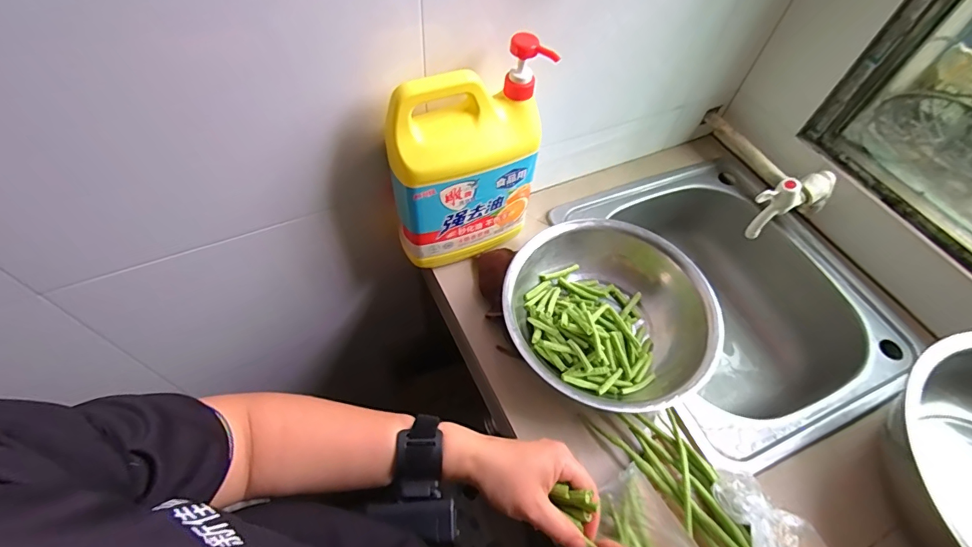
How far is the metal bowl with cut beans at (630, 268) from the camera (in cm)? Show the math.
Opposite edges: (503, 317), (723, 317)
Actual size ≈ 27.7 cm
Apparent size = 723 - 503 = 220 px
Focal length ≈ 450 px
Distance from the camera = focal length × actual size / apparent size = 450 × 27.7 / 220 = 56.7 cm
